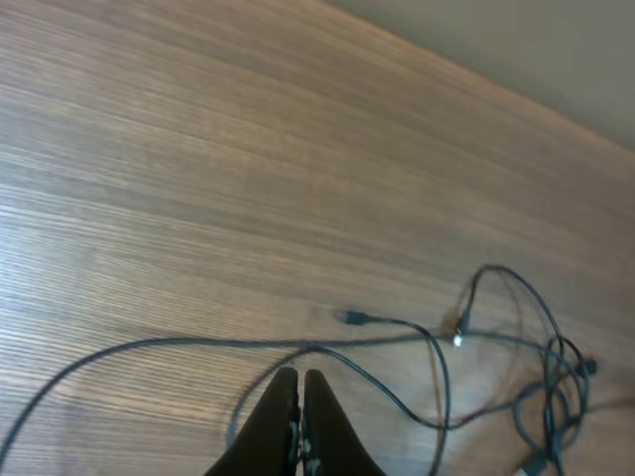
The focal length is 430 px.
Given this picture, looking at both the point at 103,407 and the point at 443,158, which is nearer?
the point at 103,407

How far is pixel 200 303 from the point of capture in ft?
1.017

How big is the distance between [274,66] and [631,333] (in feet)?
1.526

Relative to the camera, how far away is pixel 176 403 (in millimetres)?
291

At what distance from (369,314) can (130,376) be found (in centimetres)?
18.8

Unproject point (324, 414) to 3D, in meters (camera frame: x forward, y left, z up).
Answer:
(0.070, -0.001, -0.029)

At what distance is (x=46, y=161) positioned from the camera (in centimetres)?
29.1

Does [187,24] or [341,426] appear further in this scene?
[187,24]

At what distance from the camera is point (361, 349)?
35.0cm

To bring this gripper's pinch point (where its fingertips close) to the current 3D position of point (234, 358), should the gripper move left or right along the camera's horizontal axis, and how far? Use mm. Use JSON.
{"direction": "left", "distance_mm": 57}

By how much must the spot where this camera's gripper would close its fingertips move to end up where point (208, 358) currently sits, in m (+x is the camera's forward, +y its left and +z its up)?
(0.209, 0.074, -0.053)

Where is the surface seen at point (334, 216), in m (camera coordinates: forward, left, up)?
(0.364, -0.014, 0.018)

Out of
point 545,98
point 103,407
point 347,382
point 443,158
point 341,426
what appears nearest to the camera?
point 341,426

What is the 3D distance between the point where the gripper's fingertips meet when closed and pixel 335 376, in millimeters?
253

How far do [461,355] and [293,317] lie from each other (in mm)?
161

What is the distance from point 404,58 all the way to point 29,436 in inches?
17.14

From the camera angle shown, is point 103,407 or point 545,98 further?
point 545,98

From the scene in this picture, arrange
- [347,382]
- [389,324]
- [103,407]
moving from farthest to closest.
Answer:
[389,324], [347,382], [103,407]

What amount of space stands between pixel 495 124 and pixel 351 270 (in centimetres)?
23.7

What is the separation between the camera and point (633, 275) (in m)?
0.489

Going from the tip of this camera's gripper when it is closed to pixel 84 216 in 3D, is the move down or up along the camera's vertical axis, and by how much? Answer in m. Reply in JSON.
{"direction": "up", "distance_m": 0.049}

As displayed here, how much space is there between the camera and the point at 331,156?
37.5 centimetres

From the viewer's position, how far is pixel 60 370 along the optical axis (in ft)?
0.883

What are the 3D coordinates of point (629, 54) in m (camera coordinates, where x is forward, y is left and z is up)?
(0.418, -0.300, 0.176)

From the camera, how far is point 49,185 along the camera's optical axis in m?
0.288

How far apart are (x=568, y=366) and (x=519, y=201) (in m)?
0.171

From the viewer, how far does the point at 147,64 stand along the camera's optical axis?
33.1 centimetres
